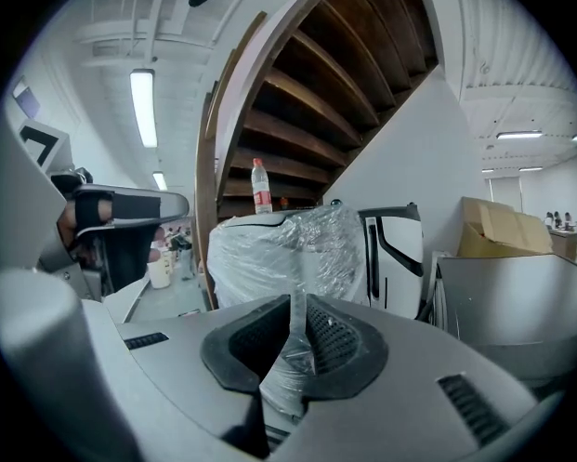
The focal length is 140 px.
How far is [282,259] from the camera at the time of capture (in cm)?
32.3

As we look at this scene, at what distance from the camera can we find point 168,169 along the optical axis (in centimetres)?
228.2

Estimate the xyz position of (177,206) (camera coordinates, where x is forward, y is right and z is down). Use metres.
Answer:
(0.114, -0.107, -0.023)

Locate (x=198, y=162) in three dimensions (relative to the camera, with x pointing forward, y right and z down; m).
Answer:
(0.884, -0.675, -0.509)

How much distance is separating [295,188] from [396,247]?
108.9 cm

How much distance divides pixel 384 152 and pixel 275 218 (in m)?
1.358

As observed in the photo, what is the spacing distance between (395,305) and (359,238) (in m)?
0.750

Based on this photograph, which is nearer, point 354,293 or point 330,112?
point 354,293

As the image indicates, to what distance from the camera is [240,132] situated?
65.4 cm

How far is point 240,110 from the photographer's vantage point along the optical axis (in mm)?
558

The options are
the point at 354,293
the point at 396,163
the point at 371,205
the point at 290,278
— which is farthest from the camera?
the point at 371,205

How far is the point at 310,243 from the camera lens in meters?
0.320

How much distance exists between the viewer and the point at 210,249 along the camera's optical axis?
56.3cm

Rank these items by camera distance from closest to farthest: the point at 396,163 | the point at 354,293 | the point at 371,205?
the point at 354,293 → the point at 396,163 → the point at 371,205

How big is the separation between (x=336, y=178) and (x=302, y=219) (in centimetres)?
135.4

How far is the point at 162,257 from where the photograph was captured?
208.2cm

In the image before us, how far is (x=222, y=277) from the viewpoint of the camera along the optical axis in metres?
0.486

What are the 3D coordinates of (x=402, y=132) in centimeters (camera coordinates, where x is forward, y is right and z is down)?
(88.1, 102.4, -88.2)

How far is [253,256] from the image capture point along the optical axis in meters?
0.361

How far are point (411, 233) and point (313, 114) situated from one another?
992 millimetres

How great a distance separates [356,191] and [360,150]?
1.393ft

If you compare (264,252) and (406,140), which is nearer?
(264,252)
